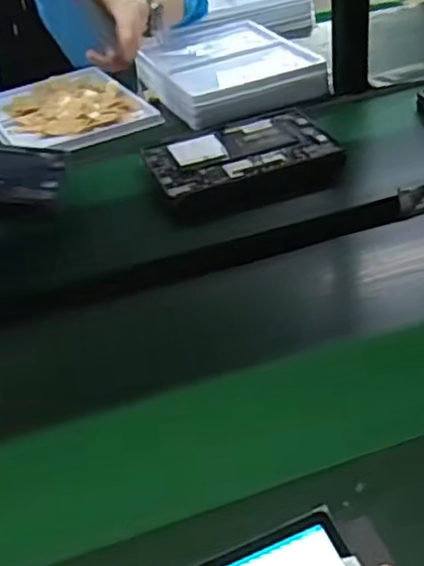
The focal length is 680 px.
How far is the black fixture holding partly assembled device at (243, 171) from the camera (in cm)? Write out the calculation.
Edges: (156, 188), (336, 140)
Actual span ≈ 26.8 cm
Span in the image = √((336 - 156)² + (188 - 140)²) = 186 px
Distance = focal length · actual span / span in the image = 680 · 26.8 / 186 = 98.0 cm
